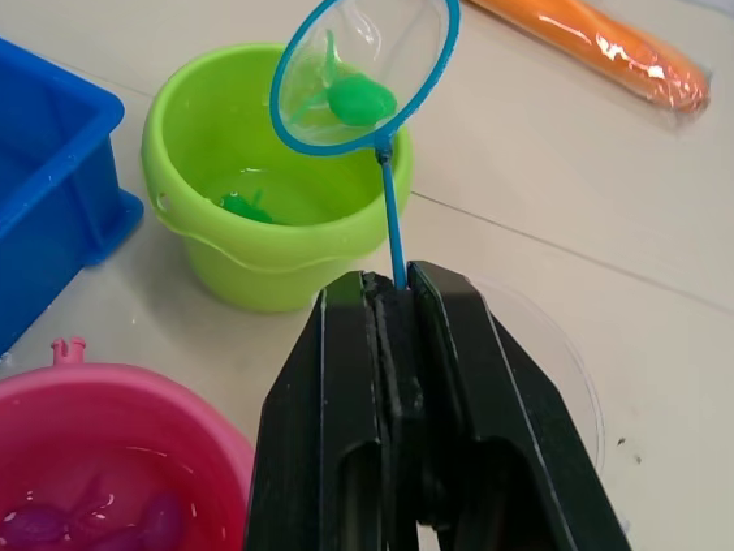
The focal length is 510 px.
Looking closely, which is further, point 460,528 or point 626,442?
point 626,442

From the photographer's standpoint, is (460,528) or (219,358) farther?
(219,358)

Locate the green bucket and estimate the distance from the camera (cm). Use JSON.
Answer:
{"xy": [271, 179], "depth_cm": 28.6}

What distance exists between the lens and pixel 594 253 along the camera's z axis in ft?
1.159

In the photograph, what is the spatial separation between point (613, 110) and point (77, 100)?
1.402 ft

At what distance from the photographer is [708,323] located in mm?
346

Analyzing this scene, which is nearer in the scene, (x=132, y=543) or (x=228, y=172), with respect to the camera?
(x=132, y=543)

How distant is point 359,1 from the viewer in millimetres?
181

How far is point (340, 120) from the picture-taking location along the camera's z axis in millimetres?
183

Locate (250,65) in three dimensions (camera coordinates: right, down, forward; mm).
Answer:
(-54, -97, 232)

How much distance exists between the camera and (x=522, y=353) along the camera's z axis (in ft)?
0.223

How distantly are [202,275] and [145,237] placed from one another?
0.049 m

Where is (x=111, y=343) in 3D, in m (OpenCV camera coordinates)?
(-0.126, 0.033, 0.247)

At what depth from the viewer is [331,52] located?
0.187 m

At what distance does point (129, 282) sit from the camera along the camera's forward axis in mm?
264

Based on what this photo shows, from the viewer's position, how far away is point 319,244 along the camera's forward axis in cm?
19.8

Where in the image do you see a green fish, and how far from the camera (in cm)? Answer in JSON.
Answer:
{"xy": [242, 205], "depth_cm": 26.8}

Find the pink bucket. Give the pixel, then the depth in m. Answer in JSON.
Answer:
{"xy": [82, 465], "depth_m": 0.189}

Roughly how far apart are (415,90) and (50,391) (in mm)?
155

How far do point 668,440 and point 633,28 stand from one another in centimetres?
40.1

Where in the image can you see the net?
[363, 68]
